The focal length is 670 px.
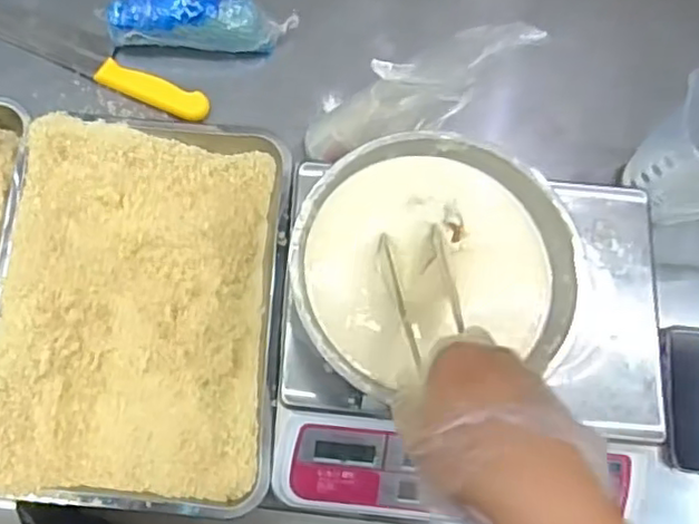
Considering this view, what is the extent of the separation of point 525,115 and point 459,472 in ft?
1.807

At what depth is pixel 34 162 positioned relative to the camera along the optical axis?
2.144 ft

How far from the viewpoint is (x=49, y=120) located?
0.661 meters

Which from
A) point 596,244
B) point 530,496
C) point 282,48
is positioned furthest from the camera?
point 282,48

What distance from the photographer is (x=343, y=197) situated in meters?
0.588

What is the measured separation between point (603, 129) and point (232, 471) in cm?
55.3

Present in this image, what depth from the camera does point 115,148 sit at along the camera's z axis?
26.45 inches

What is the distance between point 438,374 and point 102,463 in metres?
0.367

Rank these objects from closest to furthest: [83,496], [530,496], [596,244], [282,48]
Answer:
1. [530,496]
2. [83,496]
3. [596,244]
4. [282,48]

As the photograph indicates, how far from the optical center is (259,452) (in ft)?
2.071

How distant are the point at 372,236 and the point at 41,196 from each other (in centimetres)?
34.1

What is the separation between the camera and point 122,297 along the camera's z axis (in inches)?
25.73

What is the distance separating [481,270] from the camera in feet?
1.986

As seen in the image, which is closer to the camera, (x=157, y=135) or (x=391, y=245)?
(x=391, y=245)

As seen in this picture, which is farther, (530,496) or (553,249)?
(553,249)

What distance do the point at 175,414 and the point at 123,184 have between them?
0.244 m

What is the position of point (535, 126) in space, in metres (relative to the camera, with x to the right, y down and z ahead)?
(0.211, -0.159, 0.834)

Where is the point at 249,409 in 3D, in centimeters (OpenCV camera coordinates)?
(-9.9, 14.3, 64.8)

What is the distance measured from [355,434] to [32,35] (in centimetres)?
56.3

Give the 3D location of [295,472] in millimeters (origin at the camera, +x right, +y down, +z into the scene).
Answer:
(-51, 191, 617)

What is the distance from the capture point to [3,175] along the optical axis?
0.661 m

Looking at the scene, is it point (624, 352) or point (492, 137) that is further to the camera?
point (492, 137)

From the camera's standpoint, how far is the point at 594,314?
641 mm
